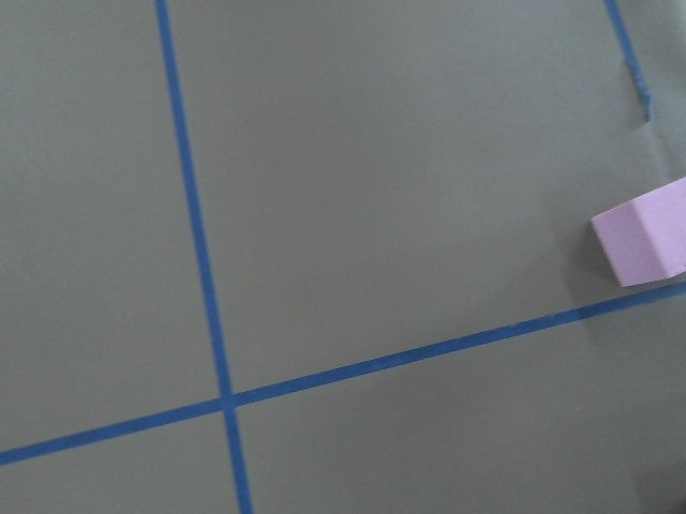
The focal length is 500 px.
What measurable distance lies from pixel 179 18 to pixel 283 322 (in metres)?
0.288

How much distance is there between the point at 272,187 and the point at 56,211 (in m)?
0.182

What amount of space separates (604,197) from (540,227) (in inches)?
2.46

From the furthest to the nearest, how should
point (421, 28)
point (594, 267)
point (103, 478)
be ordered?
point (421, 28), point (594, 267), point (103, 478)

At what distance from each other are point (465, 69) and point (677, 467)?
373mm

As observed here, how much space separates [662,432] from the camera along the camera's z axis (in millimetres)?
396

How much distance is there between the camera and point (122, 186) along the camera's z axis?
1.378ft

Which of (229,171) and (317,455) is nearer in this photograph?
(317,455)

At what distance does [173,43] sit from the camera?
442 mm

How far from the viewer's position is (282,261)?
0.413m

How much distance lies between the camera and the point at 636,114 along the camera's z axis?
440 millimetres

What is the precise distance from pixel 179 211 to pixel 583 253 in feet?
1.119

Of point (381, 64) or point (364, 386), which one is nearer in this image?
point (364, 386)

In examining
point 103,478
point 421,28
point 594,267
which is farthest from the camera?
point 421,28

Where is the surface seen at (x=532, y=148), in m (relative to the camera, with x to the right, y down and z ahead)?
(0.164, -0.096, 0.432)

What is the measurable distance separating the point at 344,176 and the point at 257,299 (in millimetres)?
127

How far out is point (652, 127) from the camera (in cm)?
43.8

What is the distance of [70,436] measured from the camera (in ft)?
1.271

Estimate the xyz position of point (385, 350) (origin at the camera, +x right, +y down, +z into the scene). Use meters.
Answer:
(0.034, 0.074, 0.403)

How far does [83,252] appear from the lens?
41.1cm

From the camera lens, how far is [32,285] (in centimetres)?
40.6

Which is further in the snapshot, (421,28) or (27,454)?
(421,28)

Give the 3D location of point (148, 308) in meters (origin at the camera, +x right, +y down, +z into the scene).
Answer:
(-0.158, 0.041, 0.404)
